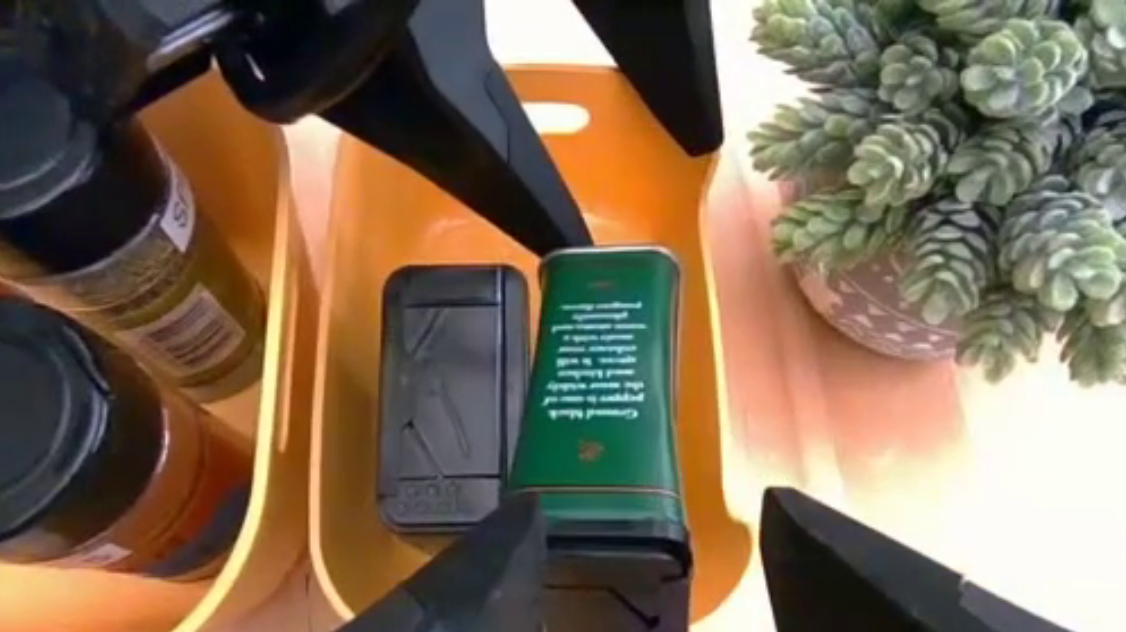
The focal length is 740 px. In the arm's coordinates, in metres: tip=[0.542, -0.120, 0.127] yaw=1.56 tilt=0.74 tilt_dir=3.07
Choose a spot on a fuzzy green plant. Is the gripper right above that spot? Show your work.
Fuzzy green plant: at (1022, 75)
Where the gripper would land: (640, 541)
Offset right in the image ≈ 0.072 m
Offset up in the image ≈ 0.084 m
Image right, in the arm's axes = (cos(yaw), sin(yaw)) = (cos(1.56), sin(1.56)) = (0.011, 1.000)
Image up, in the arm's axes = (-sin(yaw), cos(yaw)) = (-1.000, 0.011)
Move = offset right * image right + offset up * image up = 0.072 * (0.011, 1.000) + 0.084 * (-1.000, 0.011) = (-0.083, 0.073) m
Goal = tip + move = (0.542, -0.120) + (-0.083, 0.073) = (0.459, -0.047) m
Length of the move = sqrt((-0.083)^2 + 0.073^2) = 0.111 m
Lined up (within 0.02 m)? 0.111 >= 0.02, so no
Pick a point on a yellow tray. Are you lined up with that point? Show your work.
Yellow tray: at (399, 225)
Where the gripper would land: (640, 541)
Offset right in the image ≈ -0.061 m
Offset up in the image ≈ 0.117 m
Image right, in the arm's axes = (cos(yaw), sin(yaw)) = (cos(1.56), sin(1.56)) = (0.011, 1.000)
Image up, in the arm's axes = (-sin(yaw), cos(yaw)) = (-1.000, 0.011)
Move = offset right * image right + offset up * image up = -0.061 * (0.011, 1.000) + 0.117 * (-1.000, 0.011) = (-0.118, -0.060) m
Goal = tip + move = (0.542, -0.120) + (-0.118, -0.060) = (0.424, -0.180) m
Length of the move = sqrt((-0.118)^2 + (-0.060)^2) = 0.132 m
Lined up (within 0.02 m)? 0.132 >= 0.02, so no
